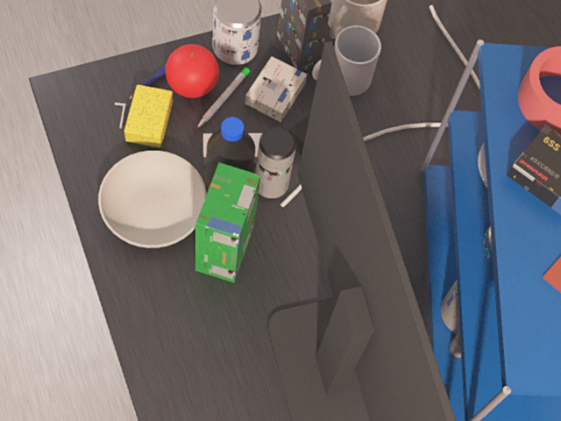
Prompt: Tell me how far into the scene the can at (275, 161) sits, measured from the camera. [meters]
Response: 1.42 m

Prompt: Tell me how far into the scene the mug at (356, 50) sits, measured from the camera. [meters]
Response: 1.62 m

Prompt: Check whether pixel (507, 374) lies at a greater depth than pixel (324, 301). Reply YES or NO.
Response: NO

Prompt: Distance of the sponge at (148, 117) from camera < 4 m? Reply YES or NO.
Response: YES

